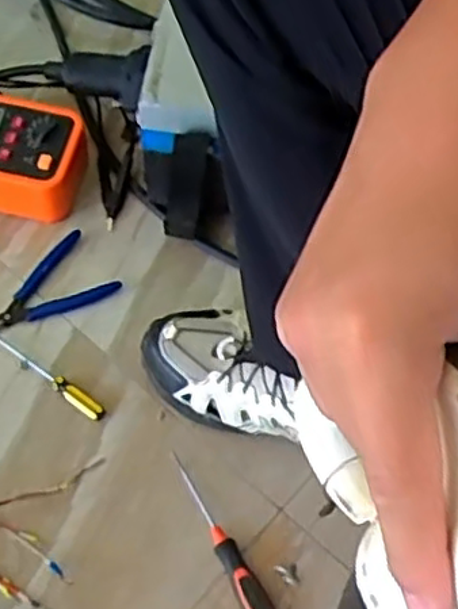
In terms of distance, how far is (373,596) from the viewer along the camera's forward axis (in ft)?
1.01

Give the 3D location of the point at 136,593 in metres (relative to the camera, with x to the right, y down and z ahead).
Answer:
(-0.075, 0.233, 0.663)

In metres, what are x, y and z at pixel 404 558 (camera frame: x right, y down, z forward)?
(0.047, 0.068, 0.224)

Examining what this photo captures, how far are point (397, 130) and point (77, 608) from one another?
522 millimetres

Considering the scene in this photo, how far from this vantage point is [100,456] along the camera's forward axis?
0.72m

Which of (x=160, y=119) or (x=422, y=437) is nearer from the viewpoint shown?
(x=422, y=437)

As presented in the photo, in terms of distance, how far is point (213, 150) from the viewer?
2.415 feet

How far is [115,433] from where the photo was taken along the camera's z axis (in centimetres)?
72.8

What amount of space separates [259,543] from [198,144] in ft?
1.12

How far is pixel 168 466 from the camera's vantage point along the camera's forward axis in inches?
28.29

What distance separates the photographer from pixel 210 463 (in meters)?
0.72

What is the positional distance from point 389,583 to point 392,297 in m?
0.13

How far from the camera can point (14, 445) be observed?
70.1cm

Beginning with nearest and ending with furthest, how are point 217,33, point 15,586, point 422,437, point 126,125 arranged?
point 422,437
point 217,33
point 15,586
point 126,125

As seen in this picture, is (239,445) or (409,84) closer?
(409,84)

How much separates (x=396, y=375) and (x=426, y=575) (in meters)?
0.05

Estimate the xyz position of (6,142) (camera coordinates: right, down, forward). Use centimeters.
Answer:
(-21.5, -15.6, 79.5)

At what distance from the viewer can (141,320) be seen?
0.78 meters

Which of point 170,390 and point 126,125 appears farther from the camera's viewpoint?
point 126,125

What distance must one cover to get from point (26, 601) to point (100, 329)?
0.25m

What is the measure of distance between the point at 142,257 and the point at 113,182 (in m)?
0.10

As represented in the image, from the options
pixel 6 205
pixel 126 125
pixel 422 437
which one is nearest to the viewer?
pixel 422 437

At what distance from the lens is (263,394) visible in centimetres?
65.8
